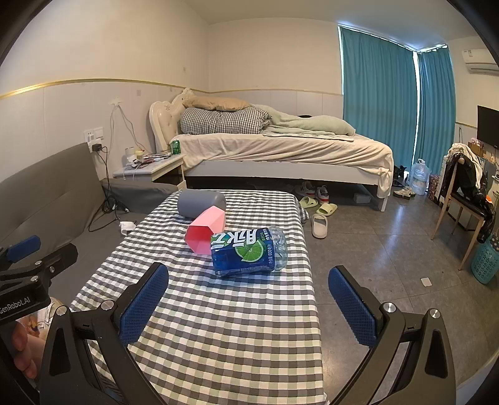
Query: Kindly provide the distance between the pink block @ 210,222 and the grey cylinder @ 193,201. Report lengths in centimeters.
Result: Roughly 12.0 cm
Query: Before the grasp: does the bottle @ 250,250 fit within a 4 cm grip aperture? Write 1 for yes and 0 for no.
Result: 0
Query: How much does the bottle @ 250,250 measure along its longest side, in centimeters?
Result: Roughly 10.9 cm
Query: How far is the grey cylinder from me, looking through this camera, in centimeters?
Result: Roughly 42.7 cm
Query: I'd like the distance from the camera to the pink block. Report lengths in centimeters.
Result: Roughly 33.2 cm
